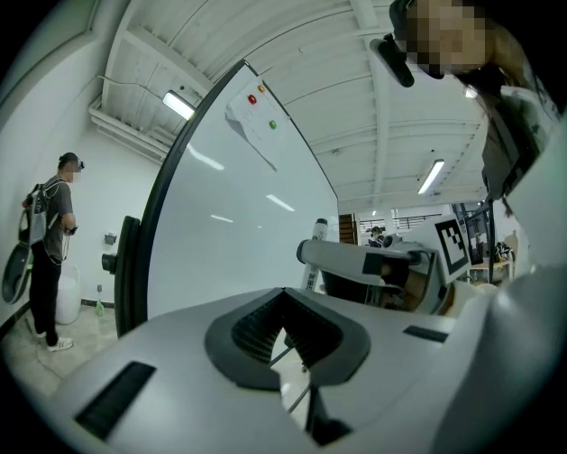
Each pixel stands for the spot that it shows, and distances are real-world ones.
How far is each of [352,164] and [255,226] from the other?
1.748 meters

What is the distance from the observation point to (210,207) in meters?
0.171

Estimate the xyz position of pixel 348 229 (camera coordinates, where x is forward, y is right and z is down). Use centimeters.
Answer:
(280.0, 141.3, 6.1)

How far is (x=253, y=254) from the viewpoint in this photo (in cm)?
23.3

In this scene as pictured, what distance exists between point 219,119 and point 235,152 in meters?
0.067

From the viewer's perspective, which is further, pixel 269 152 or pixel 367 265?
pixel 269 152

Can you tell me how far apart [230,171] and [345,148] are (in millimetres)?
1570

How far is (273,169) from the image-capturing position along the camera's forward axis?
299 mm

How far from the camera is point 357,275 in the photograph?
0.080m

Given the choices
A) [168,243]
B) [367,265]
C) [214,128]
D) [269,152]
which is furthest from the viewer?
[269,152]

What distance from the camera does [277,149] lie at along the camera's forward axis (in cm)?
31.7

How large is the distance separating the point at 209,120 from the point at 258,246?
0.229 metres

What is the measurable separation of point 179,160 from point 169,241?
0.098 metres

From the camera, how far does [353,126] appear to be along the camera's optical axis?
1.049 m

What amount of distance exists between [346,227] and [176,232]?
10.089 ft

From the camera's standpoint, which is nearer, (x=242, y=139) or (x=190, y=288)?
(x=190, y=288)

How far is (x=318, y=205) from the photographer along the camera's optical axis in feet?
1.771

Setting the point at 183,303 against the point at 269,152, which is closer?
the point at 183,303

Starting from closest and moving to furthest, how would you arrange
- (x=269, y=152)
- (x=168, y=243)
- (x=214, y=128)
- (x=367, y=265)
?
(x=367, y=265) → (x=168, y=243) → (x=214, y=128) → (x=269, y=152)

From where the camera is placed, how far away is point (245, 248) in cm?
21.8

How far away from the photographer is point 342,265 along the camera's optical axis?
86mm

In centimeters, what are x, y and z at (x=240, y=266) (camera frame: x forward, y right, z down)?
(20.6, -6.8, 6.3)

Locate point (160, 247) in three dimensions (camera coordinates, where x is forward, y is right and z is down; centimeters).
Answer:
(11.5, -13.0, 2.3)
